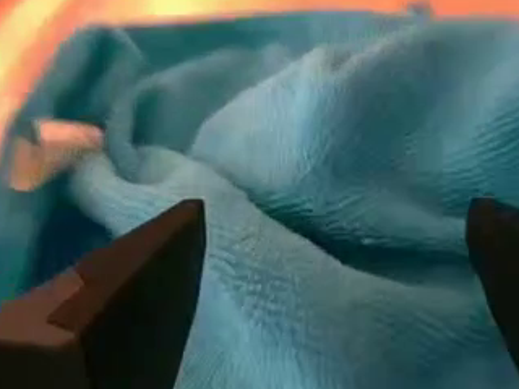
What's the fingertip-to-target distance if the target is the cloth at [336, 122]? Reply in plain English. From the end effector fingertips to the cloth at [336, 122] it is 1.3 in.
